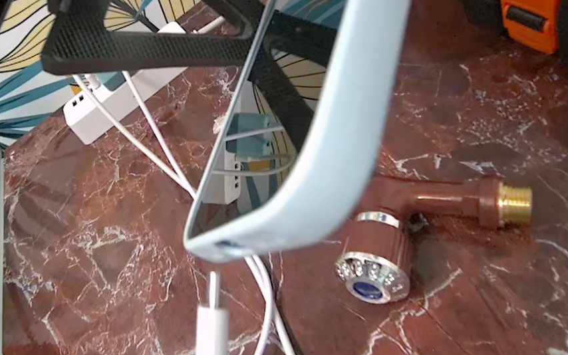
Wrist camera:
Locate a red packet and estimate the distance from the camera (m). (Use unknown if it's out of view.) unknown
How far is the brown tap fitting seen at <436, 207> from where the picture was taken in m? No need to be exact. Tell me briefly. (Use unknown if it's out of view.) About 0.27 m.
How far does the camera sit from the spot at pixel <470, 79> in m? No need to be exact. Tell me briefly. Close to 0.34 m.
